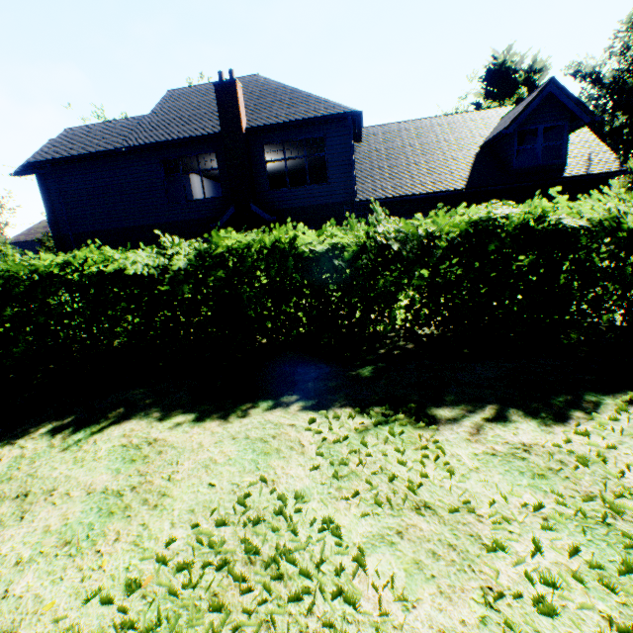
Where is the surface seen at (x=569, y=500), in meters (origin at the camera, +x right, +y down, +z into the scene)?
(2.06, 1.50, 2.58)

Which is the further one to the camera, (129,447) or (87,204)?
(87,204)

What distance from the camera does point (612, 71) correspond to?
148 feet

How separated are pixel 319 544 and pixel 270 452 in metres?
1.08

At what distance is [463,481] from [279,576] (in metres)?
1.74

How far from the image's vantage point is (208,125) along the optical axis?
14.6 m

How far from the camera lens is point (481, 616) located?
6.33 feet

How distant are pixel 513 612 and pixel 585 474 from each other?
147cm

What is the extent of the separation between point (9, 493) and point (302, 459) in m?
3.20

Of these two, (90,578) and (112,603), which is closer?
(112,603)

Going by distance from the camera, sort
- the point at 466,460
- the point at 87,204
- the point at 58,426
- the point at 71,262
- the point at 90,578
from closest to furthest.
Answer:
the point at 90,578 → the point at 466,460 → the point at 58,426 → the point at 71,262 → the point at 87,204

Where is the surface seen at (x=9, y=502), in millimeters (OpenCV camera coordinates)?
(-3127, 1898, 3223)

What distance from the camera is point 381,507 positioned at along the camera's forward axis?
2713 mm

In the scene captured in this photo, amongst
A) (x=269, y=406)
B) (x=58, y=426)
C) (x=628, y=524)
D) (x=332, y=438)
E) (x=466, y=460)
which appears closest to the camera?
(x=628, y=524)

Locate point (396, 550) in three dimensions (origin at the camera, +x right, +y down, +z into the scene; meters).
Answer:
(0.59, 1.74, 2.36)

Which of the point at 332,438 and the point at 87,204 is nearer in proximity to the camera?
the point at 332,438

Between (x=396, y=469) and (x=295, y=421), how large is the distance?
1.29m

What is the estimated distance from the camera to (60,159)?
15000 mm

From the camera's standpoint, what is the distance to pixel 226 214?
47.1 ft

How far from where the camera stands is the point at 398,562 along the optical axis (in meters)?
2.28

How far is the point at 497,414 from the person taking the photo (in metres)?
3.61

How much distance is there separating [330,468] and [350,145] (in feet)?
44.9

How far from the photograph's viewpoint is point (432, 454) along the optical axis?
3184 mm
